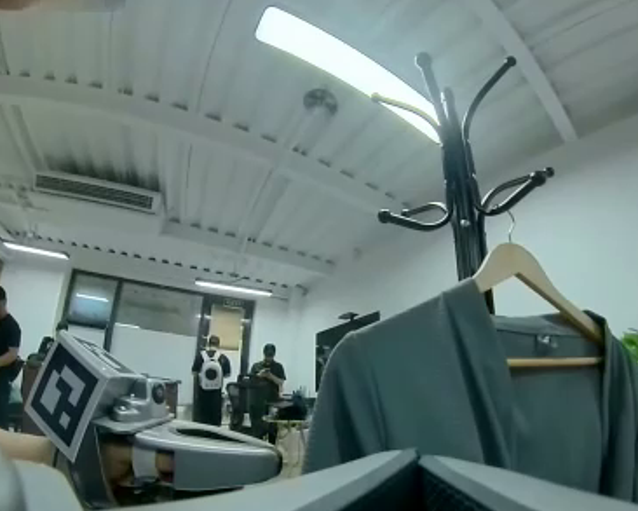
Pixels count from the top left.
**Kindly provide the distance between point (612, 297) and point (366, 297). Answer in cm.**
around 247.1 centimeters

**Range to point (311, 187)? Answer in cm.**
around 274.2 centimeters

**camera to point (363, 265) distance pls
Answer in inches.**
around 131.9 inches

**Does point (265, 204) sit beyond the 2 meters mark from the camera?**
yes

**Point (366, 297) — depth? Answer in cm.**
around 305.7 centimeters

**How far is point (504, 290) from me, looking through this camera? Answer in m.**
around 1.445 meters

